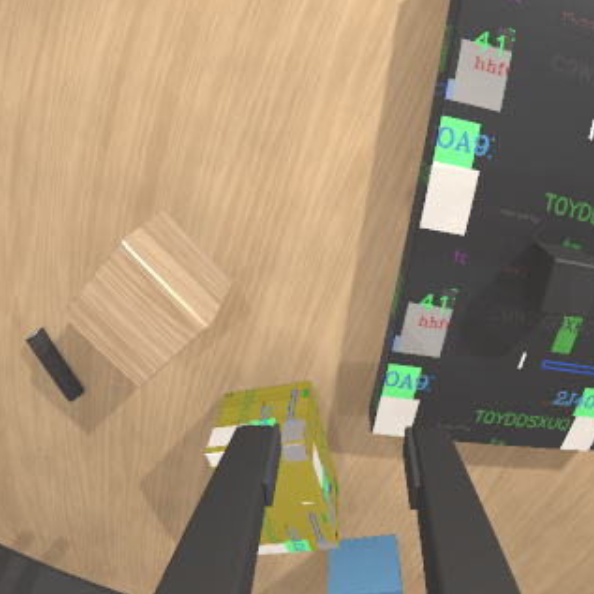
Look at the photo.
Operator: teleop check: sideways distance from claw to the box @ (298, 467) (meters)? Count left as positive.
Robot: 0.022
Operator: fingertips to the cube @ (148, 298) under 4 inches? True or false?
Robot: False
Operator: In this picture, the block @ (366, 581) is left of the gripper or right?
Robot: right
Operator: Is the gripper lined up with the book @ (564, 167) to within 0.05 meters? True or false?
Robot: False
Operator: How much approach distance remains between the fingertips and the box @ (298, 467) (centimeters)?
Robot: 10.6
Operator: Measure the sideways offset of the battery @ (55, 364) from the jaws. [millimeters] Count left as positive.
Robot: 179
